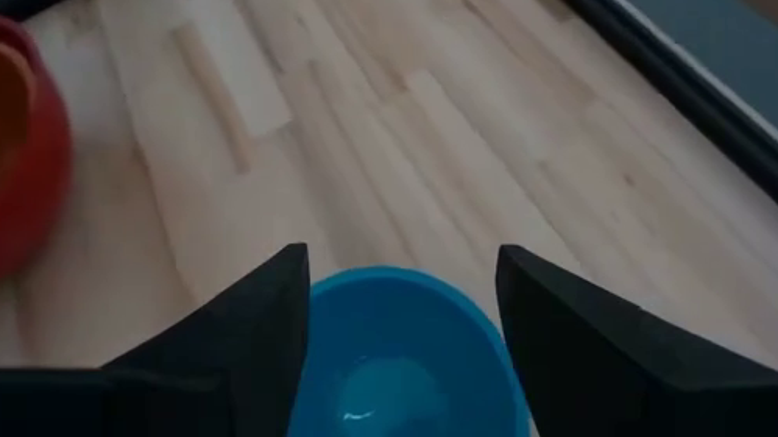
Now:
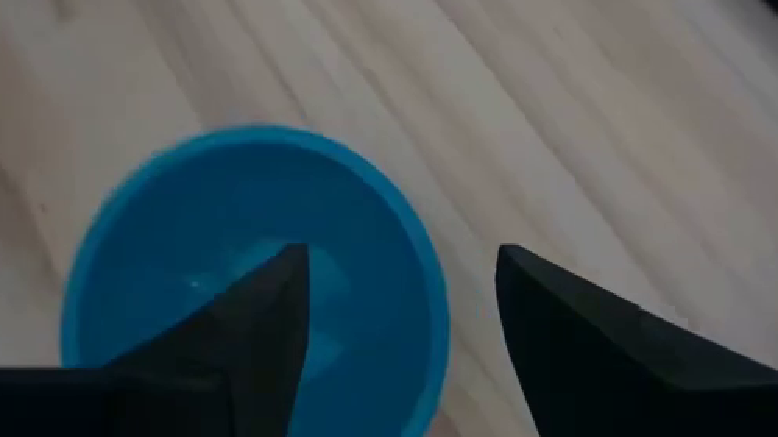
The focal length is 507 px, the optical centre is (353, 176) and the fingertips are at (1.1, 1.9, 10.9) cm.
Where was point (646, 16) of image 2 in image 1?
[684, 207]
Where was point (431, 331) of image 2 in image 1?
[515, 435]
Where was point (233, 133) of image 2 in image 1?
[361, 271]
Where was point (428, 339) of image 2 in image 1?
out of view
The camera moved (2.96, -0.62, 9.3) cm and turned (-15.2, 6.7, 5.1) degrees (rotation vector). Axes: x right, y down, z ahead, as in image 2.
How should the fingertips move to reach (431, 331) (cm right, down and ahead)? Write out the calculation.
Same point in image 1: (515, 435)
Lens distortion: small
Without the rotation = (515, 435) rotated by (15.2, -6.7, -5.1) degrees = (455, 267)
Shift in y = 267 - 331 = -64 px
Pixels from centre = 267 - 176 = 91 px
Depth = (focal length * move down - pixels from centre * move ahead) / shift = (507 * (-0.62) - 91 * 9.3) / (-64) = (-314.34 - 846.3) / (-64) = -1160.64 / (-64) = 18.1 cm
Right of the camera = (x - centre x) * depth / focal length = (431 - 353) * 18.1 / 507 = 2.8 cm
Down from the camera = (y - centre y) * depth / focal length = (331 - 176) * 18.1 / 507 = 5.5 cm
Offset = (right, down, depth) - fingertips = (2.8, 5.5, 18.1) - (1.1, 1.9, 10.9) = (1.7, 3.6, 7.2) cm
If I closed now, would that point be between the fingertips? no
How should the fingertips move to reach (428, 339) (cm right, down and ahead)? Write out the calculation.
Same point in image 1: out of view, so can't triangulate
Depth by eye: about 19.0 cm
Right of the camera = (x - centre x) * depth / focal length = (428 - 353) * 19.0 / 507 = 2.8 cm
Down from the camera = (y - centre y) * depth / focal length = (339 - 176) * 19.0 / 507 = 6.1 cm
Offset = (right, down, depth) - fingertips = (2.8, 6.1, 19.0) - (1.1, 1.9, 10.9) = (1.7, 4.2, 8.1) cm
If I closed now, would that point be between the fingertips? no
